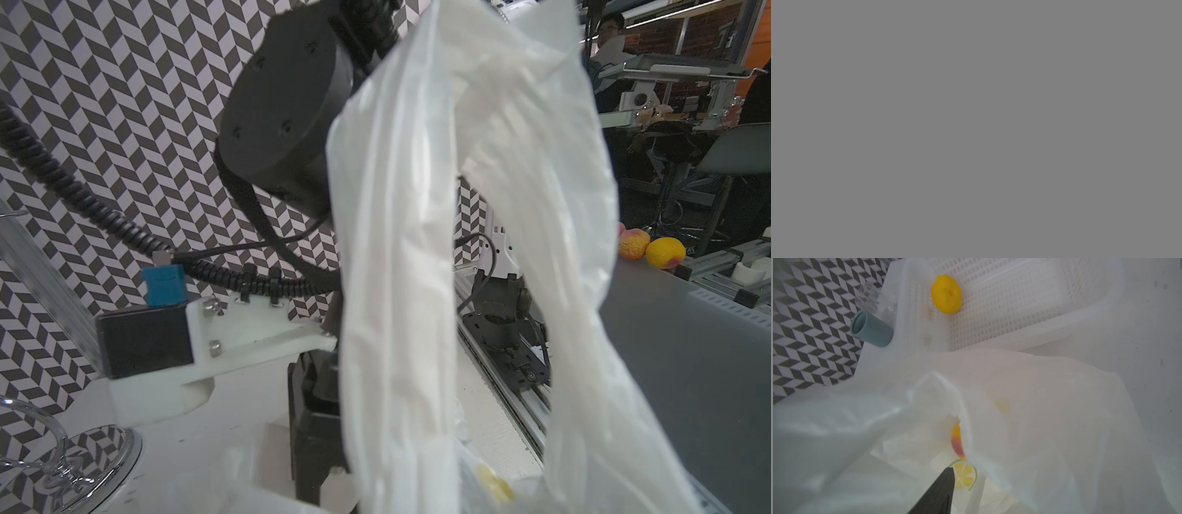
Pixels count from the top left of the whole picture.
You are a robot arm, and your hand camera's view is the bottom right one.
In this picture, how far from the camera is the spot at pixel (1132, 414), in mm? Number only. 213
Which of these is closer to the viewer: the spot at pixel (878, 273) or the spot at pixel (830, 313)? spot at pixel (830, 313)
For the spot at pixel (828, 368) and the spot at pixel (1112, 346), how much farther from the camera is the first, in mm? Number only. 224
